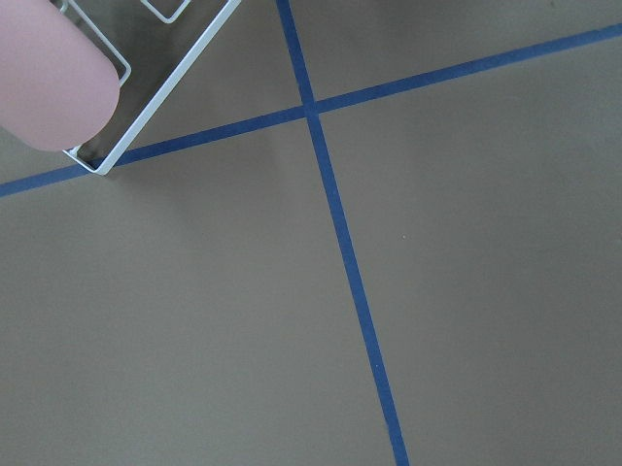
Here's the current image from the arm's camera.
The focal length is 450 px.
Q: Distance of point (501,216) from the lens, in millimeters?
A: 351mm
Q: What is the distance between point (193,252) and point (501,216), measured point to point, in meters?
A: 0.241m
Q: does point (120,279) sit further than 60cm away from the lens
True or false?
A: false
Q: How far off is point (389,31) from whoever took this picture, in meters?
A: 0.355m
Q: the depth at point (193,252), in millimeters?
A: 354mm
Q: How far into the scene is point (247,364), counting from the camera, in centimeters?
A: 35.2cm
